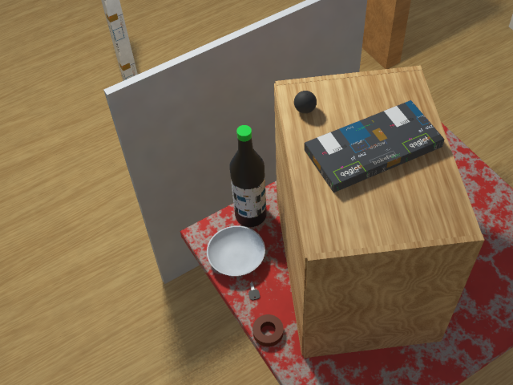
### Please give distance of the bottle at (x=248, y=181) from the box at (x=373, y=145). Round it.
roughly 1 ft

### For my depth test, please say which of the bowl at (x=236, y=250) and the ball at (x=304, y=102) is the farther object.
the bowl

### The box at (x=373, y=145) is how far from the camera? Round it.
roughly 4 ft

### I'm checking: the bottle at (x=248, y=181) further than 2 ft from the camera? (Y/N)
Y

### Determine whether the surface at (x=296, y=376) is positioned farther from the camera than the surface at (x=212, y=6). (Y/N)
N

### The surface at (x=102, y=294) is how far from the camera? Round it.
roughly 8 ft

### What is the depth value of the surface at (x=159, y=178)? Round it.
roughly 6 ft

